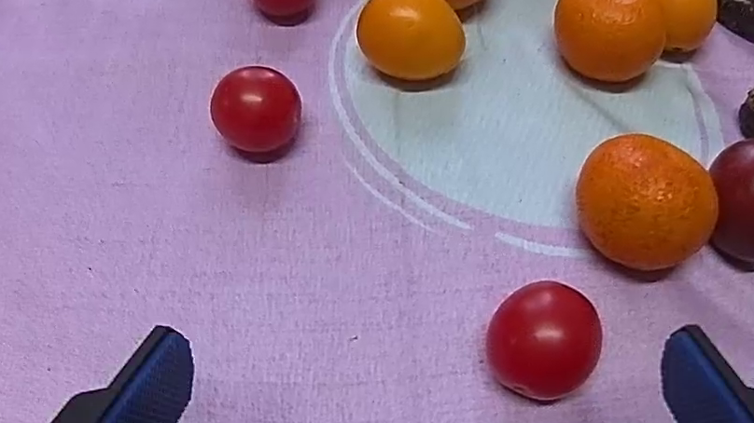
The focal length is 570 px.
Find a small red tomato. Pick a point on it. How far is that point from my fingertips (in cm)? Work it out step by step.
Where the fingertips would meet: pixel (424, 323), depth: about 13.1 cm
Small red tomato: pixel (545, 327), depth: about 13.4 cm
Ahead = object depth - fingertip depth = 13.4 - 13.1 = 0.3 cm
Right of the fingertips: about 3.0 cm
Down from the fingertips: about 0.3 cm
Straight-line distance = sqrt(ahead^2 + right^2 + down^2) = sqrt(0.3^2 + 3.0^2 + 0.3^2) = 3.0 cm
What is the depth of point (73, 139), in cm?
18.6
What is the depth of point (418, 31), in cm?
19.6
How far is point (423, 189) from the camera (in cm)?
18.4
